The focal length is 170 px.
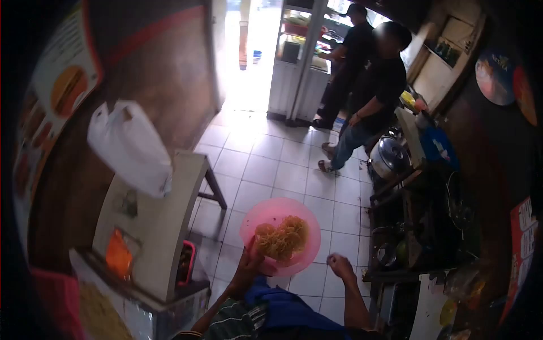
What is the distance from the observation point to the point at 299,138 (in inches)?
72.97

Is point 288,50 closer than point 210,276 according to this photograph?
No

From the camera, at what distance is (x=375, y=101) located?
35.20 inches

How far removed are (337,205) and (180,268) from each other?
4.503 ft

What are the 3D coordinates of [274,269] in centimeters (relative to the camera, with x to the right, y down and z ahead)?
(-0.8, 24.1, 40.8)

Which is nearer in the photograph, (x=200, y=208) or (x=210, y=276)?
(x=210, y=276)

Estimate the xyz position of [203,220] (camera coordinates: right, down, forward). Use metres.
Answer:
(-0.609, 0.364, 1.308)

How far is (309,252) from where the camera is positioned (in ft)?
1.46

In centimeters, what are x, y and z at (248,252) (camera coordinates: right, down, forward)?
(-7.6, 19.8, 42.0)

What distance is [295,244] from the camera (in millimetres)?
445

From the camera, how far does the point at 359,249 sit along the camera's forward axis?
1.34 m

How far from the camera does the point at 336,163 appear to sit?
1586 millimetres

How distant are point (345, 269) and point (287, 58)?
5.305ft

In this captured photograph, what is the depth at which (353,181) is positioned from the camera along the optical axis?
167.7cm

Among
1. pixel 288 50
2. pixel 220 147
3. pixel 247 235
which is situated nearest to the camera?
pixel 247 235

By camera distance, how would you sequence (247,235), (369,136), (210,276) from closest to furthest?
(247,235) → (210,276) → (369,136)

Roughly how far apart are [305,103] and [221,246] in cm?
157.0

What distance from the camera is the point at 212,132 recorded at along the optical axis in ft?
5.93

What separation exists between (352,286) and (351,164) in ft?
4.95

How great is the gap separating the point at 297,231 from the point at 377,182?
4.969 feet

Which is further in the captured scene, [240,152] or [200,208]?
[240,152]

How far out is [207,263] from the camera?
1169mm

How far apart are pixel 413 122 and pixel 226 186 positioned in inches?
75.57
